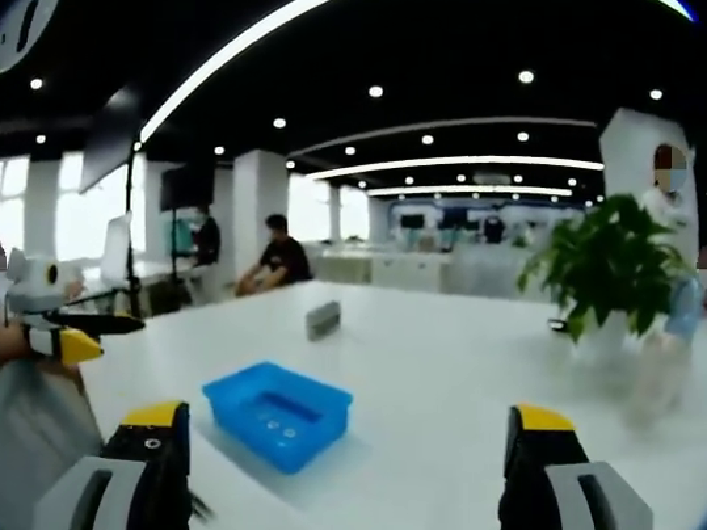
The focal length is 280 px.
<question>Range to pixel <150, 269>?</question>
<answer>199.4 centimeters</answer>
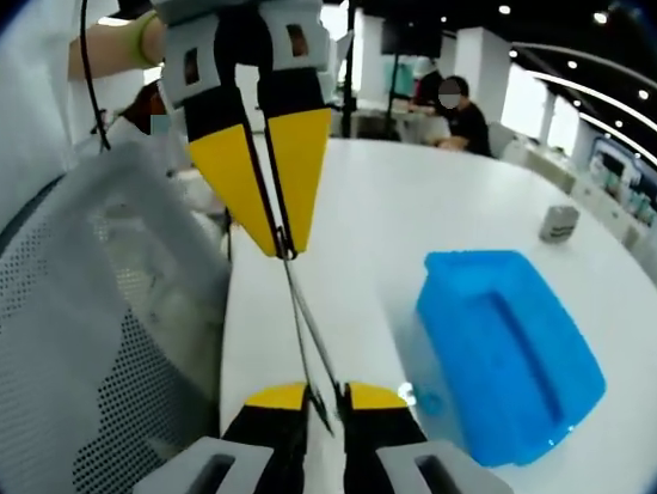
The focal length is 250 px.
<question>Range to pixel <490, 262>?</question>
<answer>19.8 centimeters</answer>
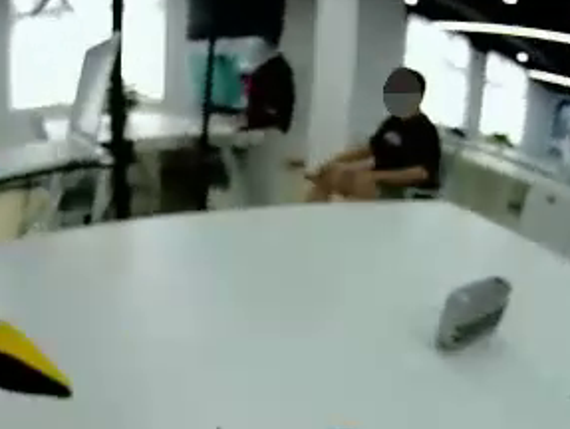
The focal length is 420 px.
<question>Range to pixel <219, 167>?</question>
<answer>245.8 centimeters</answer>
